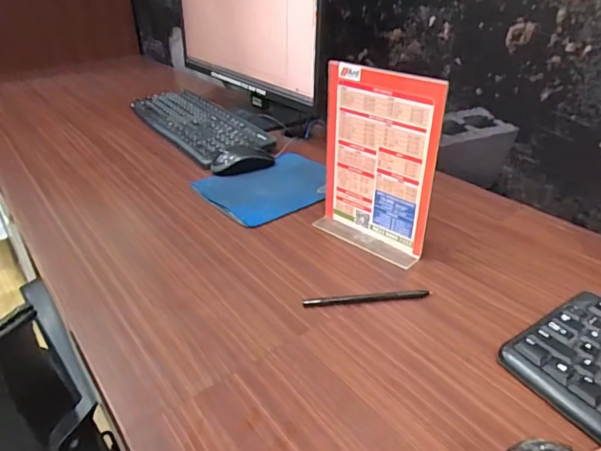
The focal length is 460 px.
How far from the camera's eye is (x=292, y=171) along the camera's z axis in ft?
2.537

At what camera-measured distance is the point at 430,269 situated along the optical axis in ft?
1.786

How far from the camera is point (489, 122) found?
28.32 inches

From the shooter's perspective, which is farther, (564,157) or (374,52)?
(374,52)

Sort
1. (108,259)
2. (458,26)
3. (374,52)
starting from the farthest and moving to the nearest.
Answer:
1. (374,52)
2. (458,26)
3. (108,259)

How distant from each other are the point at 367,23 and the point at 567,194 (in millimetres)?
463

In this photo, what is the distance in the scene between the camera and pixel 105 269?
0.546 metres

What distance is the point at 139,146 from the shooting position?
92.7cm

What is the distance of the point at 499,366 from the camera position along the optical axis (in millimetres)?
408

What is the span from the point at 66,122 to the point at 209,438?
97.8 cm

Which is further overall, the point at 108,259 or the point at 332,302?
the point at 108,259

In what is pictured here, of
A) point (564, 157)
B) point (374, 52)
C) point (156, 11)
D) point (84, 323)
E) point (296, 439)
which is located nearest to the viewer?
point (296, 439)

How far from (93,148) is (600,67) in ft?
2.848

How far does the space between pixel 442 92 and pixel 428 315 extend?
0.226 metres

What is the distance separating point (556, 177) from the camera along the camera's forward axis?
66.2 centimetres

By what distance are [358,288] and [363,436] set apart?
0.181 m

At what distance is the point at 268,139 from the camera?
86.9 centimetres

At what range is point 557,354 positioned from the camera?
39.8cm

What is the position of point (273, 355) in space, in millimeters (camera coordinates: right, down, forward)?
(-25, 120, 425)

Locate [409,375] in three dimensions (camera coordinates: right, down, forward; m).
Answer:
(0.097, 0.132, 0.404)

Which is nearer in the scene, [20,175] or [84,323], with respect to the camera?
[84,323]

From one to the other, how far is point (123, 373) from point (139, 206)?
334 millimetres

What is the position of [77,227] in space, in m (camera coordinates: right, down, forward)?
(-0.307, 0.002, 0.630)
